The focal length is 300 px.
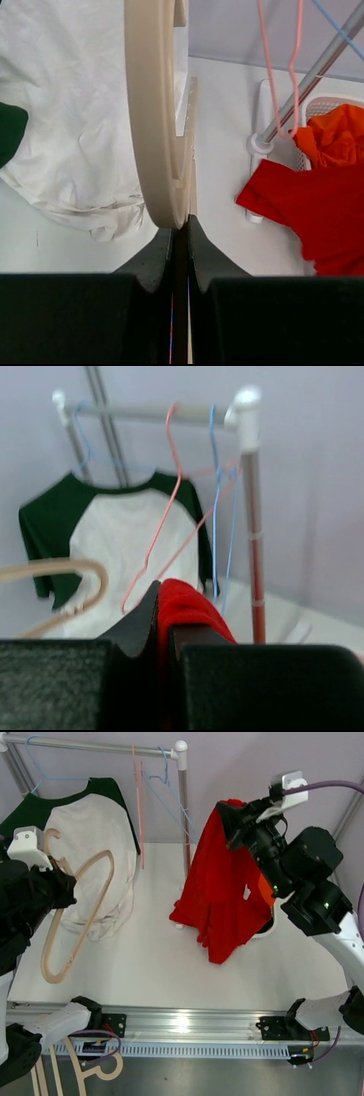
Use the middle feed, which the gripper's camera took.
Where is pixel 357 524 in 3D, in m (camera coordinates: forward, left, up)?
(0.600, -0.348, 0.046)

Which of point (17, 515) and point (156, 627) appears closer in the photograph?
point (156, 627)

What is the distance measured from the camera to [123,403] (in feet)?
2.59

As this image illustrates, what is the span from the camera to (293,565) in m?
0.75

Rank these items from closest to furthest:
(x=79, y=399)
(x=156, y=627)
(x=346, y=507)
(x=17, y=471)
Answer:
(x=156, y=627), (x=346, y=507), (x=17, y=471), (x=79, y=399)

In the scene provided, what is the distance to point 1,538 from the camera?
700 millimetres

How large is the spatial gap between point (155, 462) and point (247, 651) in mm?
847

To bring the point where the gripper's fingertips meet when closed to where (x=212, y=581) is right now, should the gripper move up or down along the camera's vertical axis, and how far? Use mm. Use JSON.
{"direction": "down", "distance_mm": 71}

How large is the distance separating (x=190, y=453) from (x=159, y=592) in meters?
0.68

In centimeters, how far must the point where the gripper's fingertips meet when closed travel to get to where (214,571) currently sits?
61.8

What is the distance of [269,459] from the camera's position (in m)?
0.63

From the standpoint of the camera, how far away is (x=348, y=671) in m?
0.03

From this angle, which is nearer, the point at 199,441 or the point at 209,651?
the point at 209,651

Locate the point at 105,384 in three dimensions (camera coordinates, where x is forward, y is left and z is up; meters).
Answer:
(0.792, 0.209, 0.444)

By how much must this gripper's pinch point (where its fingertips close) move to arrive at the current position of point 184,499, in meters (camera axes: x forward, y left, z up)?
(0.516, -0.014, 0.125)

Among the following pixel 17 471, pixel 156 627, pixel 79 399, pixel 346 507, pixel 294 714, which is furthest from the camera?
pixel 79 399

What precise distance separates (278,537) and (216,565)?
0.24 meters

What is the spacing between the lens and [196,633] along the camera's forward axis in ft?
0.27

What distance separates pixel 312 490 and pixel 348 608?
0.31 m

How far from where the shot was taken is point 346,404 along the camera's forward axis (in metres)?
0.50

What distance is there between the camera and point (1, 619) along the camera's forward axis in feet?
2.46

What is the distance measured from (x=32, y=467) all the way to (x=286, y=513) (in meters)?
0.62

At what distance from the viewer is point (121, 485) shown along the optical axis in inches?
37.67

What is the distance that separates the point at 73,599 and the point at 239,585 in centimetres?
47.0

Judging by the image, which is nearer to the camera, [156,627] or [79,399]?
[156,627]

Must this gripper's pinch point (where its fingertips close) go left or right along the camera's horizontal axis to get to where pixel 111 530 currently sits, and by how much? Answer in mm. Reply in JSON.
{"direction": "left", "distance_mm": 158}

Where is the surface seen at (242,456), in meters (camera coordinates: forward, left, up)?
(0.353, -0.071, 0.108)
